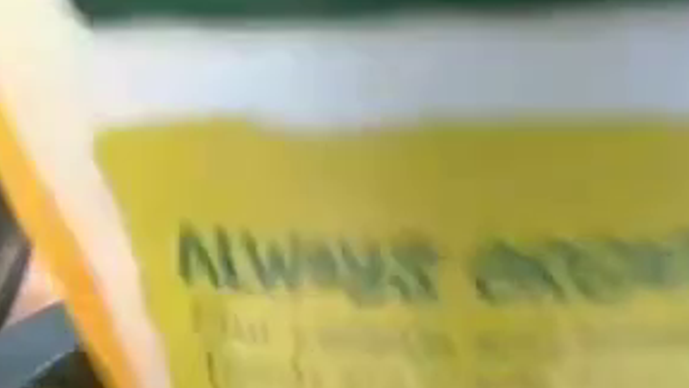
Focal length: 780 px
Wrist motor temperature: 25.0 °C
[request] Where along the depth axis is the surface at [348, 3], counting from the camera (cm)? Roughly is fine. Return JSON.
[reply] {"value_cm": 4}
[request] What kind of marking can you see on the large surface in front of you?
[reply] Dark, blurry printed lettering
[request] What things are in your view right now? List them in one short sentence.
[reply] I can see a large yellow and white item with dark print, an orange and pale edge on the left, a dark green area at the top, and dark shapes at the lower left.
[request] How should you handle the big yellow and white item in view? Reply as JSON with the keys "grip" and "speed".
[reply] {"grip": "gentle, to avoid creasing or crushing it", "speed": "slow"}
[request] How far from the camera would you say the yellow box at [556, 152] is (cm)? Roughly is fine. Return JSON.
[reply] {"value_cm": 5}
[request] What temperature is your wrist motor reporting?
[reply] 25.0 °C
